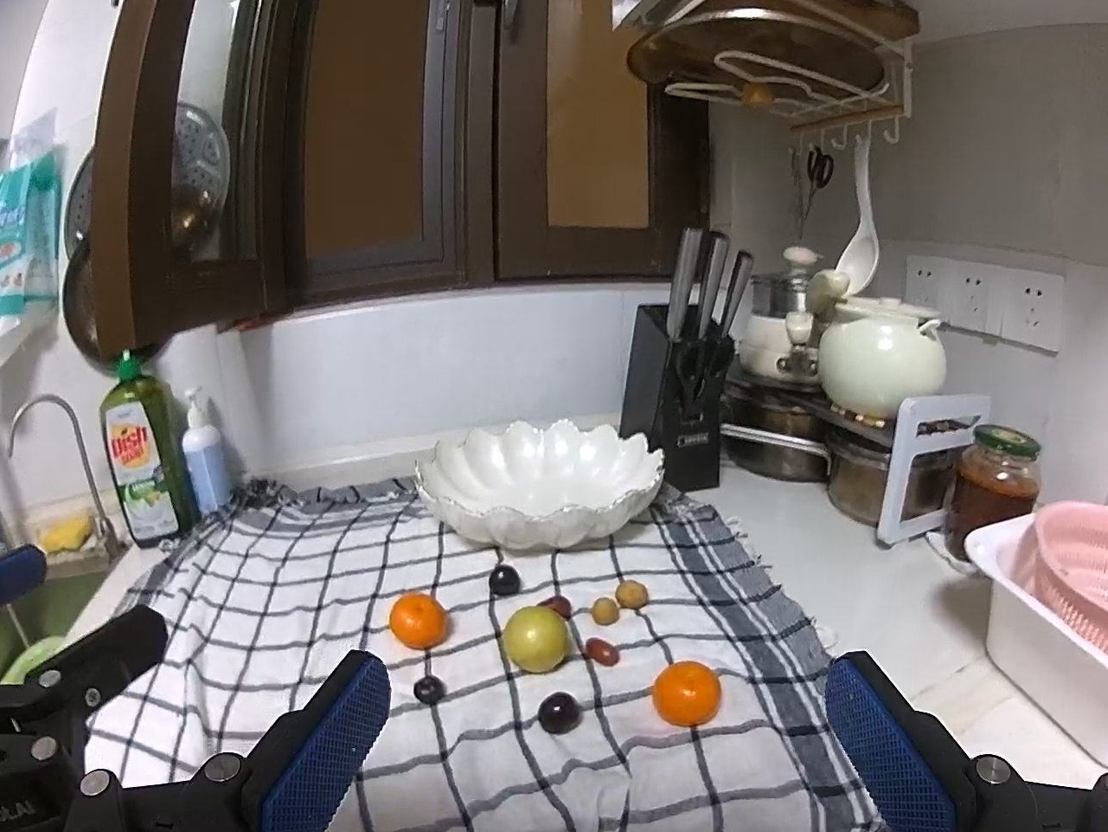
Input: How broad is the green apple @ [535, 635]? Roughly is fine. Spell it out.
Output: Two inches
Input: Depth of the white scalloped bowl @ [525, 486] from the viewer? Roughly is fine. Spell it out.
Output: Twenty-six inches
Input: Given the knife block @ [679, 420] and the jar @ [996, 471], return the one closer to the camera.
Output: The jar
